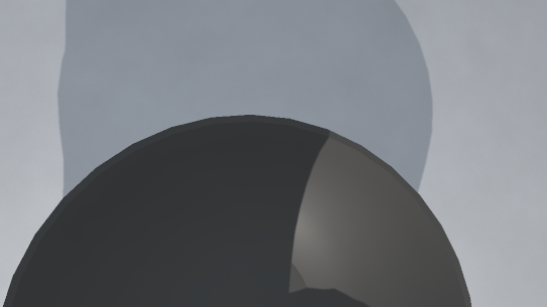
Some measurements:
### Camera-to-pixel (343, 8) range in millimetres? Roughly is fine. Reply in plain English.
About 288 millimetres from the camera.

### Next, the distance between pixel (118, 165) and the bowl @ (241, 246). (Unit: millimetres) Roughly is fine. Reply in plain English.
Roughly 94 millimetres.

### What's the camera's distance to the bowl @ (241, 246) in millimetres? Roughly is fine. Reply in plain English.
255 millimetres from the camera.

